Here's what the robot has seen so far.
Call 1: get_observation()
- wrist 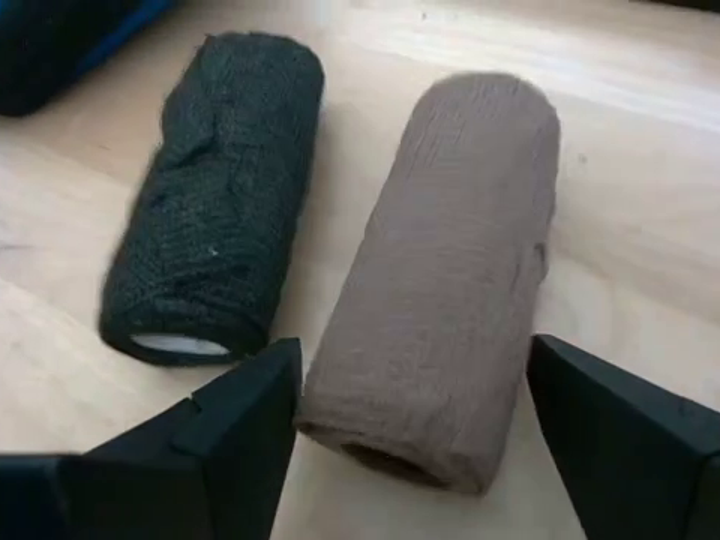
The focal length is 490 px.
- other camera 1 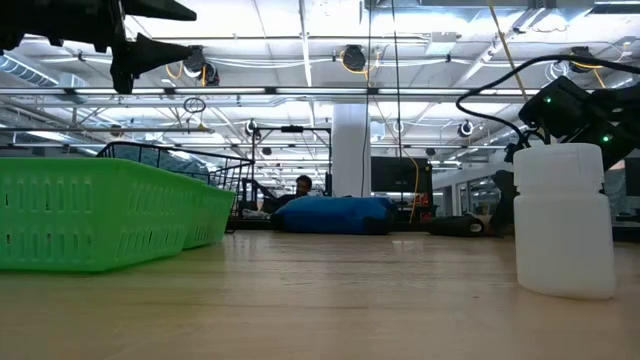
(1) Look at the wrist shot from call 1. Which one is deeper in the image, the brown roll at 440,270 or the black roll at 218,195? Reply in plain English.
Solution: Looking at the black roll at 218,195 and the brown roll at 440,270, the one further back is the black roll.
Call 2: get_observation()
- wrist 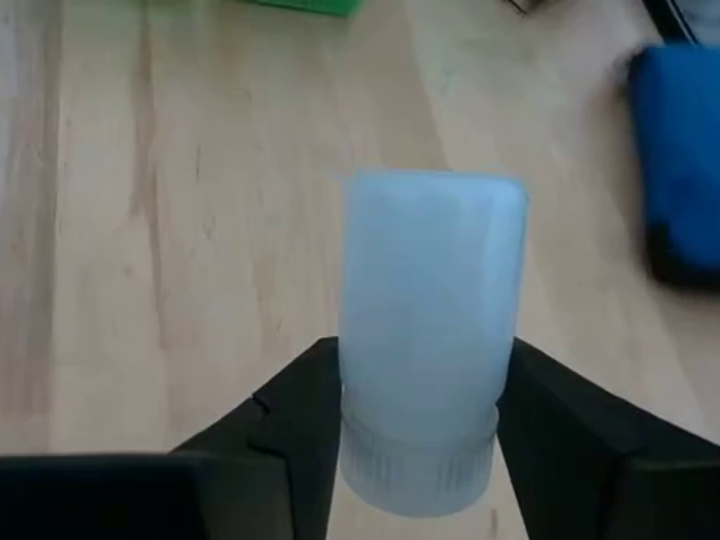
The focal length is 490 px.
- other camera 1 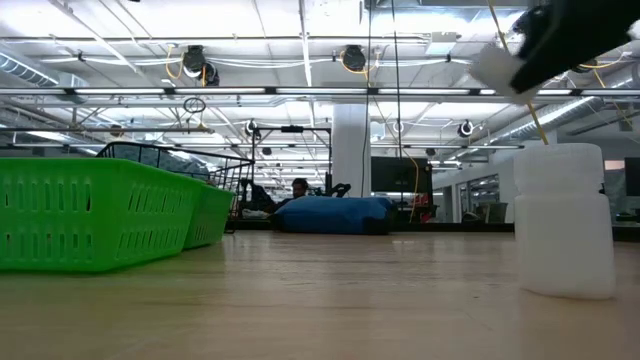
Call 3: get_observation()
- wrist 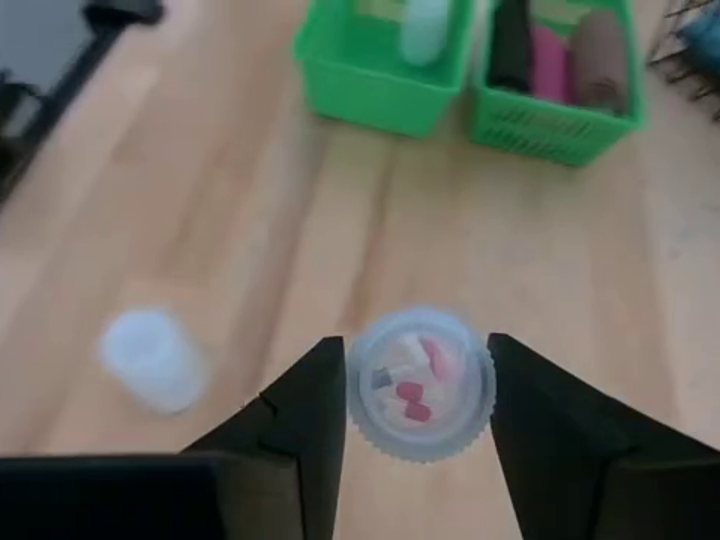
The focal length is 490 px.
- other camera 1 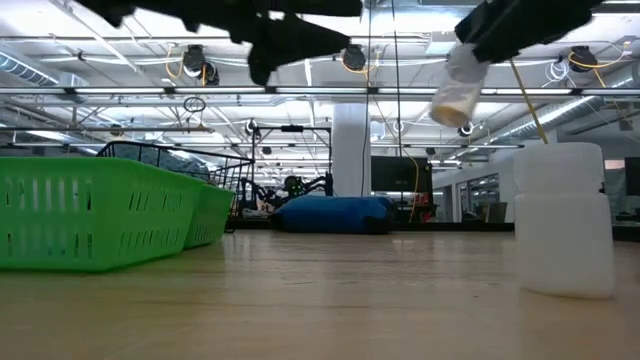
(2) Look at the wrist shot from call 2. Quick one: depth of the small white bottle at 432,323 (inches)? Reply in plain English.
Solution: The distance from the camera to the small white bottle at 432,323 is 3.4 in.
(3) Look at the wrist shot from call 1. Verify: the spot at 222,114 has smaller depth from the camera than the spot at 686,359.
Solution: no
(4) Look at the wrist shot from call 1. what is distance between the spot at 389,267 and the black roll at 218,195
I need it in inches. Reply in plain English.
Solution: distance from the spot at 389,267 to the black roll at 218,195 is roughly 2.0 in
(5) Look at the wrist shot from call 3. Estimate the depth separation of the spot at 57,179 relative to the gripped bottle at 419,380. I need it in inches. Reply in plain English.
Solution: The front-to-back separation from the gripped bottle at 419,380 back to the spot at 57,179 is 8.5 in.
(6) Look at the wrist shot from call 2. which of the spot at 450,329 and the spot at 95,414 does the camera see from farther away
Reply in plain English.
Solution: Between the spot at 450,329 and the spot at 95,414, the object deeper in the scene is the spot at 95,414.
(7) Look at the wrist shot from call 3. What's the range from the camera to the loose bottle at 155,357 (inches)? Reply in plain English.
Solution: Looking through the camera, the loose bottle at 155,357 is about 7.7 in away.
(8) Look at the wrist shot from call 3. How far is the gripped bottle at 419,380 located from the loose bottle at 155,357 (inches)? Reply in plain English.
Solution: The distance from the gripped bottle at 419,380 to the loose bottle at 155,357 is 5.6 in.
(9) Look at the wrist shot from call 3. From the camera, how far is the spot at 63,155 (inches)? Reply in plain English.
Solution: Seen from the camera, the spot at 63,155 lies at a depth of 12.3 in.
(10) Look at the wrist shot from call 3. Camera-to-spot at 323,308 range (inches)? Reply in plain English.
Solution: The camera sees the spot at 323,308 at a depth of 10.9 in.
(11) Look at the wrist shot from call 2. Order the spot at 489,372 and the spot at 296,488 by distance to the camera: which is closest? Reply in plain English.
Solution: When the spot at 489,372 and the spot at 296,488 are compared by distance to the camera, the closer is the spot at 296,488.
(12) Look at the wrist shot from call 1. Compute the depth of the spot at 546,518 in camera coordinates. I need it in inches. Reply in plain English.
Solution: The estimated depth of the spot at 546,518 from the camera is 3.9 in.
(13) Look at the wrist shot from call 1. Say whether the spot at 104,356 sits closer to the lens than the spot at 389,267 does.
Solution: no
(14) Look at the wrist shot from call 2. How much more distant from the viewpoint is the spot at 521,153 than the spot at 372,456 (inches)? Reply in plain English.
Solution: The range offset of the spot at 521,153 beyond the spot at 372,456 is 10.7 in.
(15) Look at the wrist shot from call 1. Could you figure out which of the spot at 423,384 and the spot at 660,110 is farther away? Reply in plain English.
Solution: Between the spot at 423,384 and the spot at 660,110, the greater distance from the camera belongs to the spot at 660,110.
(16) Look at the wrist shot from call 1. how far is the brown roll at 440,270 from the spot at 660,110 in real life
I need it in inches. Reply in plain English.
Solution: Measured point to point, the spot at 660,110 and the brown roll at 440,270 are 4.5 in apart.
